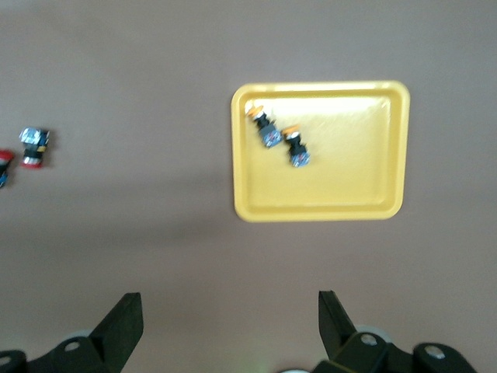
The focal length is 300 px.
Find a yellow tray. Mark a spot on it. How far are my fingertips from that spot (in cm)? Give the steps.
Where the fingertips would meet: pixel (230, 297), depth ≈ 16.4 cm
Yellow tray: pixel (352, 122), depth ≈ 58.8 cm
Forward = object depth − fingertip depth = 58.8 − 16.4 = 42.4 cm
Right of the fingertips ≈ 21.2 cm
Down from the fingertips ≈ -18.8 cm
Total distance = √(forward² + right² + down²) = √(42.4² + 21.2² + (-18.8)²) = 51.0 cm
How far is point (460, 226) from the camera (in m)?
0.622
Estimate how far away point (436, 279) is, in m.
0.644
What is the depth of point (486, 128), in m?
0.584
